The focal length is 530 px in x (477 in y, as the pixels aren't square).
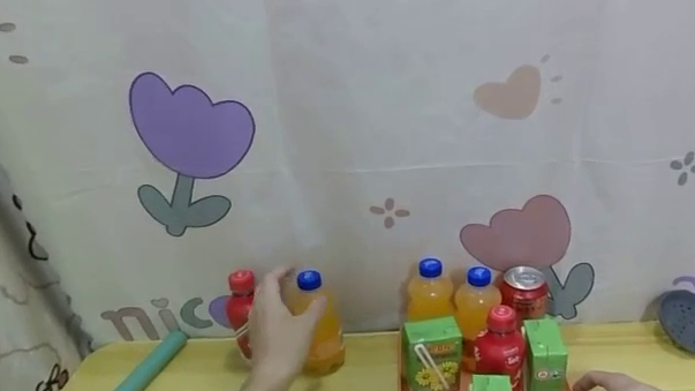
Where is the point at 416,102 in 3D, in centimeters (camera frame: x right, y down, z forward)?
(8.0, -11.7, 61.1)

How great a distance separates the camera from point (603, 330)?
733 mm

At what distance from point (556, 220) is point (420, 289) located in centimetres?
21.1

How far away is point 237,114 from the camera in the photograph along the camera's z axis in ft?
2.086

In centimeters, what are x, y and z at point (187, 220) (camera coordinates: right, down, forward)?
(-20.0, 3.7, 71.7)

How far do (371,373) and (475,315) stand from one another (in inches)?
6.94

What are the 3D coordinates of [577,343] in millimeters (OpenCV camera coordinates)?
(334, 240, 727)

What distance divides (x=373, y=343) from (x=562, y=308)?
28.6 cm

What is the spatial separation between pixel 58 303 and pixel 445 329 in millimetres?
536

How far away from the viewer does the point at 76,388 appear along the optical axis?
747 mm

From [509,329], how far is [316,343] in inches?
10.10

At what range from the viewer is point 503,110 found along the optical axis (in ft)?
2.013

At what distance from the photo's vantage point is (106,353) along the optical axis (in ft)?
2.677

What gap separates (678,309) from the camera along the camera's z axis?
69.8cm

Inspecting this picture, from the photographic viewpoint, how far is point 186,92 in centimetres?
63.0

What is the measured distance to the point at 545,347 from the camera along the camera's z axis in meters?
0.570

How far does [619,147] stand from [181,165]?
533 mm

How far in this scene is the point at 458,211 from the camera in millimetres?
685
